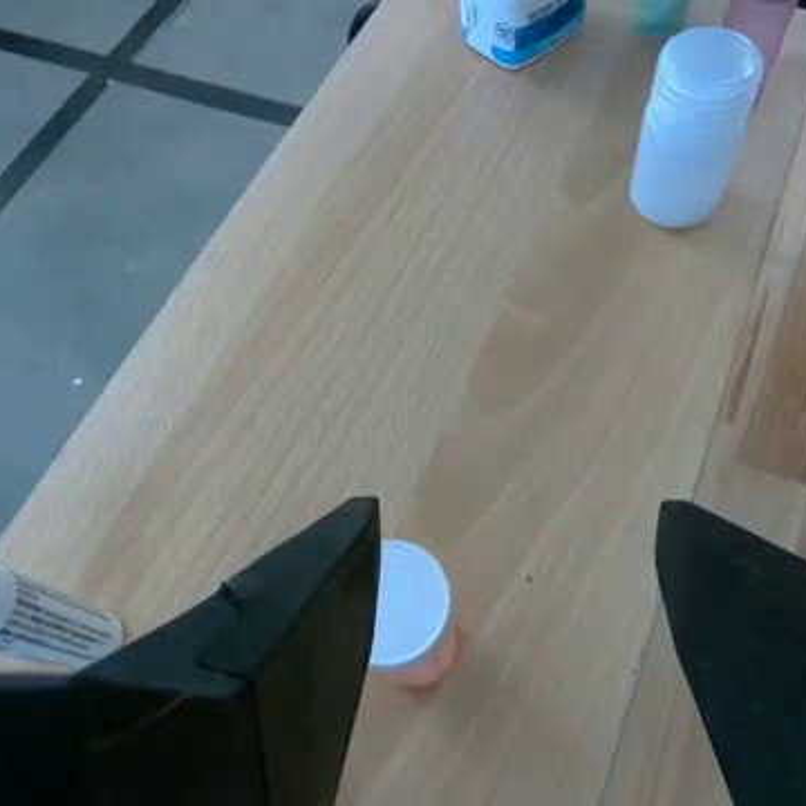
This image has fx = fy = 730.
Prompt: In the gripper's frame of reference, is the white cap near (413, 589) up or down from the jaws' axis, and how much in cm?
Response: down by 3.2

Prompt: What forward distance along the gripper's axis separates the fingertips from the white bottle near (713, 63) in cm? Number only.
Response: 15.3

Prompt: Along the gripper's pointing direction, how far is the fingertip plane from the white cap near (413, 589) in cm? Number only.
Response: 3.4

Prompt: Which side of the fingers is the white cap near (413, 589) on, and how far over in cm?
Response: left by 2.1

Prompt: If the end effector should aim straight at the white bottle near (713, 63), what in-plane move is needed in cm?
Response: right by 6.7 / up by 8.0

